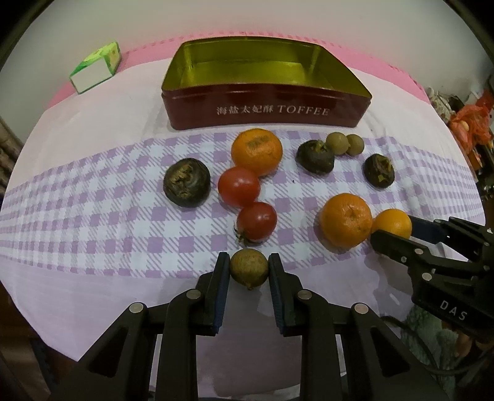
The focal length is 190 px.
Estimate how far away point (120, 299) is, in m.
0.11
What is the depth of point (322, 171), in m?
0.16
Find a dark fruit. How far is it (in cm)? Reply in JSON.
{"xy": [187, 179], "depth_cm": 13.2}
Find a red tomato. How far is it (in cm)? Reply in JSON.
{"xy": [239, 187], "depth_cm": 13.0}
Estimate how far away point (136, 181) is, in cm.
15.3
